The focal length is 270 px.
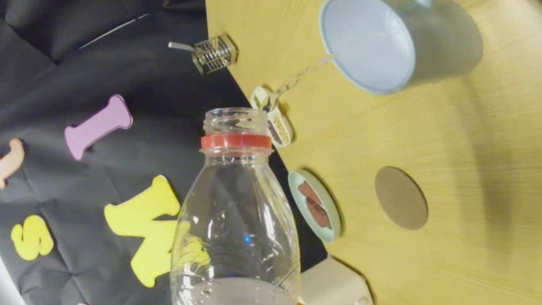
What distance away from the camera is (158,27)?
3.019ft

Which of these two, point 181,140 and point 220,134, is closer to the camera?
point 220,134

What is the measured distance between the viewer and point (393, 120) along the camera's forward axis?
32.6 cm

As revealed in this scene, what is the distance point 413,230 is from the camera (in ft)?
1.176

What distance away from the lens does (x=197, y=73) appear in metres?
0.886

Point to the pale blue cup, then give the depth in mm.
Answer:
(378,39), 132 mm

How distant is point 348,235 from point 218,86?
661 mm

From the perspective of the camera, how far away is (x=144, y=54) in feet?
2.927

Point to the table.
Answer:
[518, 224]

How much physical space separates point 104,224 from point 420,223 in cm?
92.4

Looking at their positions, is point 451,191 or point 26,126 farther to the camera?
point 26,126

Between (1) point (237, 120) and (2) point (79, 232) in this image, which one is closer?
(1) point (237, 120)

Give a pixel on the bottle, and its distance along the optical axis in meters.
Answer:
(235, 265), 0.088 meters

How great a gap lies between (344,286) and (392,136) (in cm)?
39.6

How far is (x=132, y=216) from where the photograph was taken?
77.7 centimetres

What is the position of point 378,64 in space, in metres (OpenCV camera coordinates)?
(0.064, -0.061, 0.142)

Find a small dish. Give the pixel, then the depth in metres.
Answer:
[314,205], 0.609 metres

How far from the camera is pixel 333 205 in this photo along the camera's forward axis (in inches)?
22.33

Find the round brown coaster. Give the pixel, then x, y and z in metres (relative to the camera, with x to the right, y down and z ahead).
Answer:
[401, 196], at (0.197, 0.066, 0.366)

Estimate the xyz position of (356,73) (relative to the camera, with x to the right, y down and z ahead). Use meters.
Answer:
(0.056, -0.060, 0.162)

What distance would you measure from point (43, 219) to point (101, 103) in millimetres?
585

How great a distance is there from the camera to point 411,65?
0.388ft
